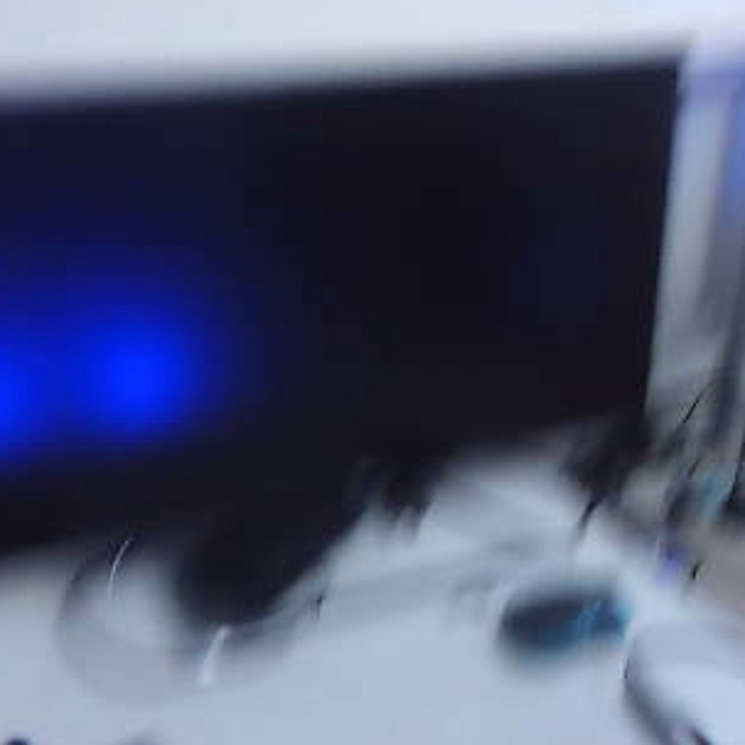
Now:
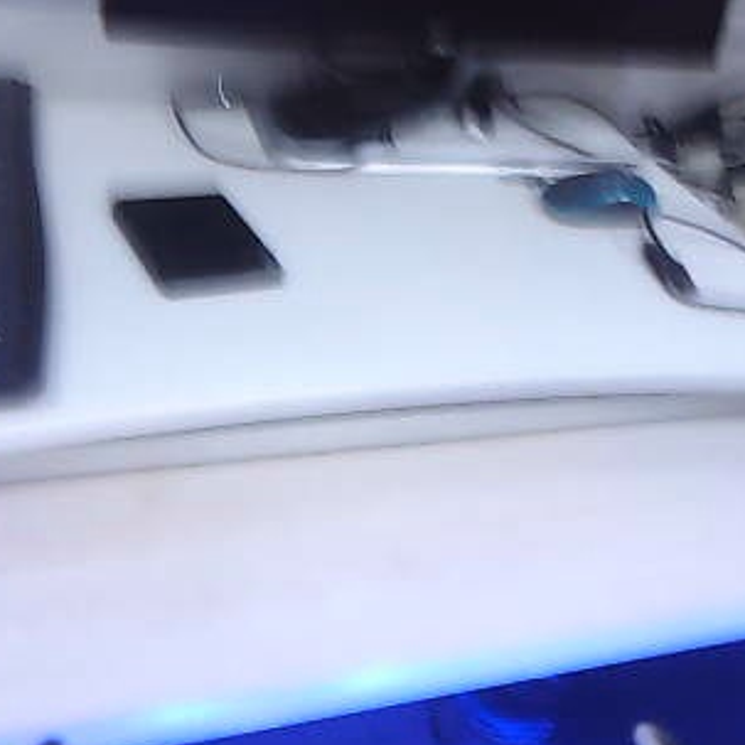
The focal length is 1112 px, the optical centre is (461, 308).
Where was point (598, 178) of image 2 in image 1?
[566, 611]
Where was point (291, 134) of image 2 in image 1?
[205, 613]
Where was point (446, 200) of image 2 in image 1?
[396, 675]
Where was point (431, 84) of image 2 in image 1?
[349, 495]
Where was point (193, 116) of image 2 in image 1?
[89, 612]
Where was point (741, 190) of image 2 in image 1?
[688, 531]
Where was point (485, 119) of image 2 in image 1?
[410, 513]
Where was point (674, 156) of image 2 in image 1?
[612, 494]
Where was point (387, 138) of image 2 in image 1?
[313, 585]
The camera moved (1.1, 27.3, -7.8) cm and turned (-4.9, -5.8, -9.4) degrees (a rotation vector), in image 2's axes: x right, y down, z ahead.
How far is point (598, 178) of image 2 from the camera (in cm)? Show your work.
Match in image 1: (566, 611)
Lens distortion: small
Corrected for the turn = (566, 611) rotated by (4.9, 5.8, 9.4) degrees = (634, 536)
Disparity in y = 536 - 178 = 358 px
Pixels from centre = 536 - 308 = 228 px
Depth = (focal length * move down - pixels from centre * move ahead) / disparity = (1112 * 27.3 - 228 * (-7.8)) / 358 = (30357.6 - (-1778.4)) / 358 = 32136 / 358 = 89.8 cm
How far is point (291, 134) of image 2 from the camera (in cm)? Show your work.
Match in image 1: (205, 613)
Lens distortion: small
Corrected for the turn = (205, 613) rotated by (4.9, 5.8, 9.4) degrees = (288, 473)
Disparity in y = 473 - 134 = 339 px
Pixels from centre = 473 - 308 = 165 px
Depth = (focal length * move down - pixels from centre * move ahead) / disparity = (1112 * 27.3 - 165 * (-7.8)) / 339 = (30357.6 - (-1287)) / 339 = 31644.6 / 339 = 93.3 cm
